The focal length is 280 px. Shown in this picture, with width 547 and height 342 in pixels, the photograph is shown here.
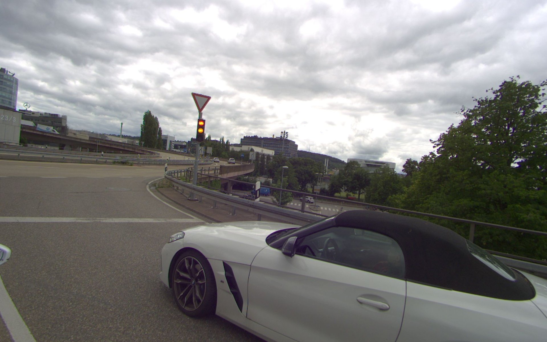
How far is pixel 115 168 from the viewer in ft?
91.4

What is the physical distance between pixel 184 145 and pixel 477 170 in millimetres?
46410

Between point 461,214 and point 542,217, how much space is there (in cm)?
382

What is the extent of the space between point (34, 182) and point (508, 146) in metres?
22.0

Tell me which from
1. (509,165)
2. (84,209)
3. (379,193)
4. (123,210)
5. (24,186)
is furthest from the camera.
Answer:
(379,193)

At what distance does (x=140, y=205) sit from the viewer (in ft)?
30.6

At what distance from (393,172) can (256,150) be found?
2778 centimetres

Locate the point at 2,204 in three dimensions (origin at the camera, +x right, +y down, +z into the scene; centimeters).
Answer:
(-659, 59, 680)

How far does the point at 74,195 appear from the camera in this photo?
957 cm

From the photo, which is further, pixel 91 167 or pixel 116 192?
pixel 91 167

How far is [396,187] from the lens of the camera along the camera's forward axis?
5073 cm

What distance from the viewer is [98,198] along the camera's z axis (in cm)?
965

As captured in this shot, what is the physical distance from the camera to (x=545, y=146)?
12274 mm

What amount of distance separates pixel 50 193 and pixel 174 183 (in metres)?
5.17

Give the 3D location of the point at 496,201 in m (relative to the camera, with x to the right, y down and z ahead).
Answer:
(12.33, 1.23, 15.65)

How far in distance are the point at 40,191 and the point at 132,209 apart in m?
3.78

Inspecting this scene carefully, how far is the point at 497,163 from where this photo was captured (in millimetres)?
13914

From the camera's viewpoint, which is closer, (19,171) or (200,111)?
(200,111)

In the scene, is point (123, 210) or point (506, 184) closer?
point (123, 210)

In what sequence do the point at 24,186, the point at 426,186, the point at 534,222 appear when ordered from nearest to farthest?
the point at 24,186 → the point at 534,222 → the point at 426,186

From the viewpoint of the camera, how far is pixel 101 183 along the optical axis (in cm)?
1470

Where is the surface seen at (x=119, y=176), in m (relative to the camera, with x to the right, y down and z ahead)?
(-11.39, -0.16, 20.67)

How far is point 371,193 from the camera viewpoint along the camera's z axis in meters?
54.1
